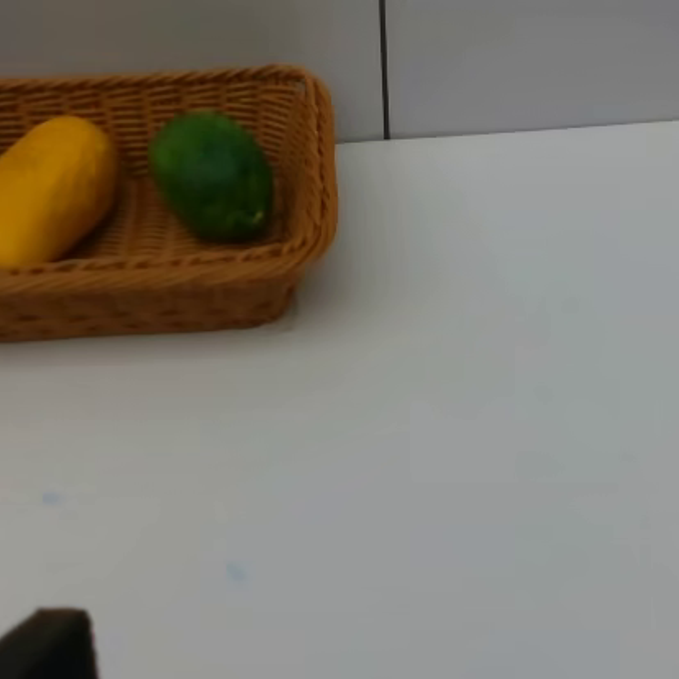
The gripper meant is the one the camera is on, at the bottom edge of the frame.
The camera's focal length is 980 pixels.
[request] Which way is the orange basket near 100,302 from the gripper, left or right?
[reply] Left.
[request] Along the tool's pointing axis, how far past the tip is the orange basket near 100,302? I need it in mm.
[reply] Approx. 395 mm.
